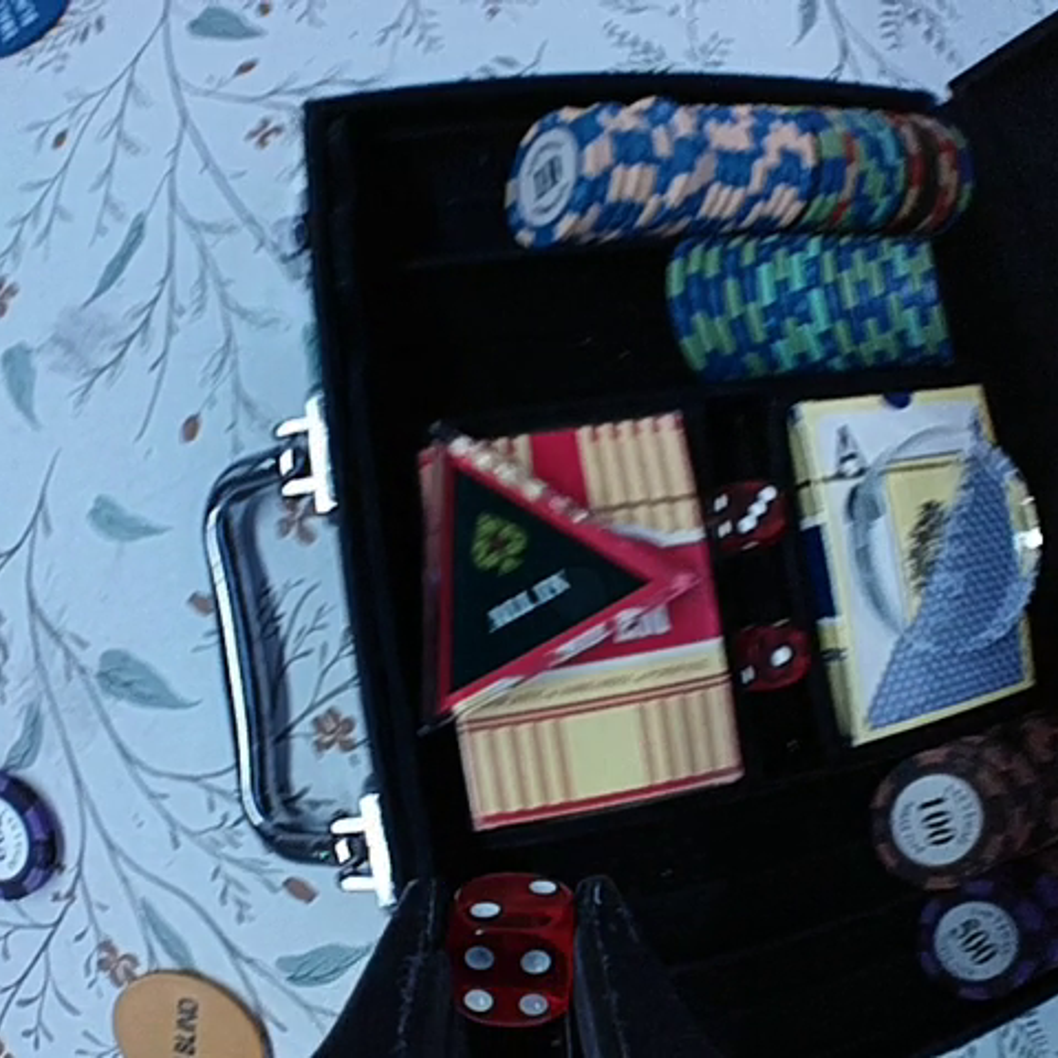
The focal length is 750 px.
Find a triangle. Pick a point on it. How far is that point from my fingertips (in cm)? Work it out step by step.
Where the fingertips would meet: pixel (511, 908), depth ≈ 9.3 cm
Triangle: pixel (530, 578), depth ≈ 16.9 cm
Forward = object depth - fingertip depth = 16.9 - 9.3 = 7.6 cm
Right of the fingertips ≈ 0.5 cm
Down from the fingertips ≈ -4.0 cm
Straight-line distance = √(forward² + right² + down²) = √(7.6² + 0.5² + (-4.0)²) = 8.6 cm
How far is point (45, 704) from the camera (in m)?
0.187
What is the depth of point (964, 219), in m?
0.188
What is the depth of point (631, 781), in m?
0.168
